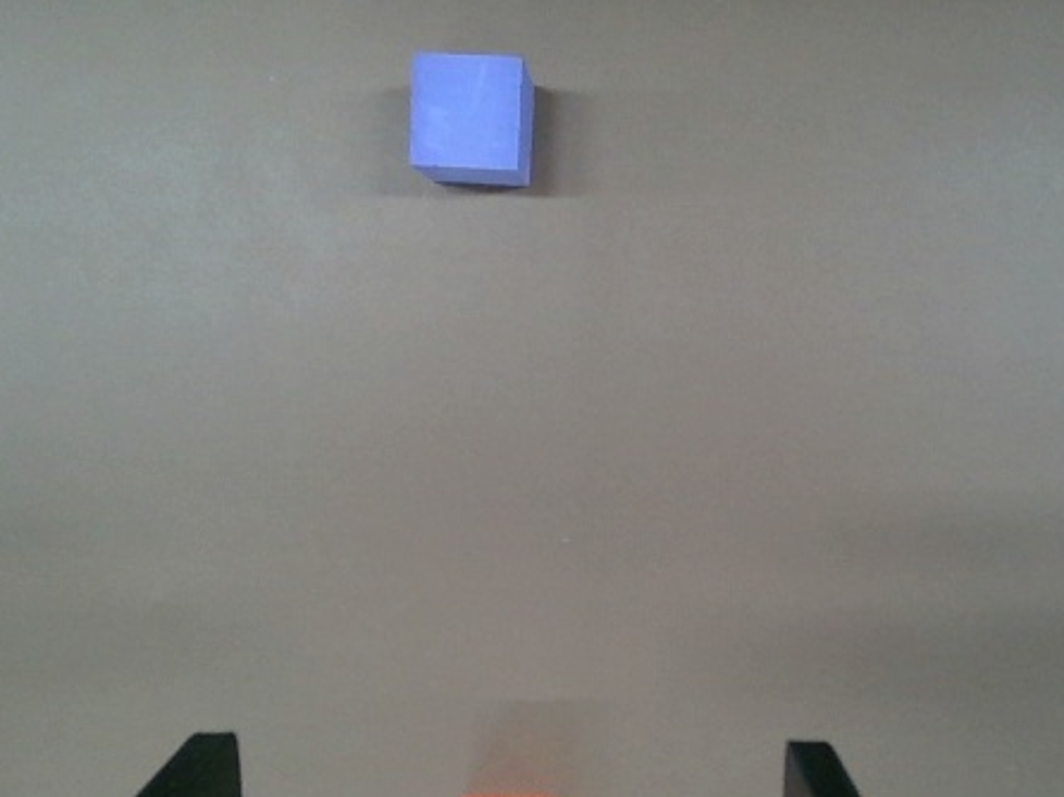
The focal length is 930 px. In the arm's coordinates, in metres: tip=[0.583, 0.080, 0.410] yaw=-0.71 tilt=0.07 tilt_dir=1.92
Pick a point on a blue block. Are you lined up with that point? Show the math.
Blue block: at (471, 96)
Going straight down, the gripper lands at: (595, 462)
Offset right in the image ≈ -0.061 m
Offset up in the image ≈ 0.206 m
Image right, in the arm's axes = (cos(yaw), sin(yaw)) = (cos(-0.71), sin(-0.71)) = (0.758, -0.652)
Image up, in the arm's axes = (-sin(yaw), cos(yaw)) = (0.652, 0.758)
Move = offset right · image right + offset up · image up = -0.061 · (0.758, -0.652) + 0.206 · (0.652, 0.758) = (0.088, 0.196) m
Goal = tip + move = (0.583, 0.080) + (0.088, 0.196) = (0.671, 0.276) m
Length of the move = √(0.088² + 0.196²) = 0.215 m
Lined up (within 0.02 m)? 0.215 ≥ 0.02, so no
